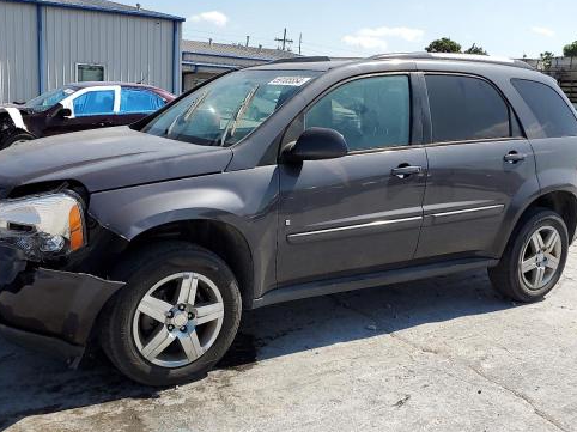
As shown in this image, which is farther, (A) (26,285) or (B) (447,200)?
(B) (447,200)

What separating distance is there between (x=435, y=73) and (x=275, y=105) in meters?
1.28

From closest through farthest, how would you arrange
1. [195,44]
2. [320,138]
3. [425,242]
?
[320,138] → [425,242] → [195,44]

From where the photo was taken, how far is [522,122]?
4786 mm

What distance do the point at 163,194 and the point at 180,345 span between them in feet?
2.69

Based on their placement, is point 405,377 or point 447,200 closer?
point 405,377

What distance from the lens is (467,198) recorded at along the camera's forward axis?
4361 millimetres

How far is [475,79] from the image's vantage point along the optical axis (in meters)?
4.61

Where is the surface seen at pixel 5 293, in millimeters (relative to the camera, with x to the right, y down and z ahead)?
(-1348, 371, 2898)

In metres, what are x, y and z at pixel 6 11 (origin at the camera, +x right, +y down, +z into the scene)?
(-10.83, -7.87, 23.33)

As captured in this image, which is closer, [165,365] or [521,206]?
[165,365]

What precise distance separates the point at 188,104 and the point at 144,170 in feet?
4.54

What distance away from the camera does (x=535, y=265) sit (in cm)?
491

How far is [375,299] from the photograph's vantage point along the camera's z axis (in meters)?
4.84

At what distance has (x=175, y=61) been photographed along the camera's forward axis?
27747 millimetres

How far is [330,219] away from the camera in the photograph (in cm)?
372

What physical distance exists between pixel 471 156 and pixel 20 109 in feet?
27.5

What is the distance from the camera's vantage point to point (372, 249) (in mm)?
3963

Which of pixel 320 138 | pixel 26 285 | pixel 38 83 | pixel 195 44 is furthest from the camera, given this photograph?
pixel 195 44

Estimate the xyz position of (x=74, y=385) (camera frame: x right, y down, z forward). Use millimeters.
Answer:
(-1139, 907, 3268)

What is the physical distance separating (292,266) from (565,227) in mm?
2542

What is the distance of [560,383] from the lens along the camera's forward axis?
3.63 m

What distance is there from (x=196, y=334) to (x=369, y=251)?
124 centimetres
